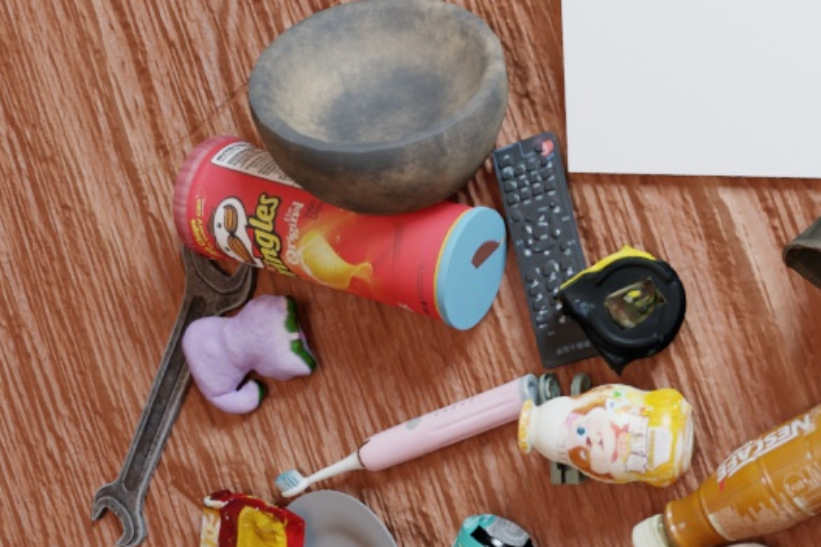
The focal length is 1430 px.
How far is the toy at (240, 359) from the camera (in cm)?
103.0
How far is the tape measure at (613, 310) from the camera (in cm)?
89.8
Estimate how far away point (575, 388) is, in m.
0.933
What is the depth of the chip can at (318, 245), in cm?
96.2
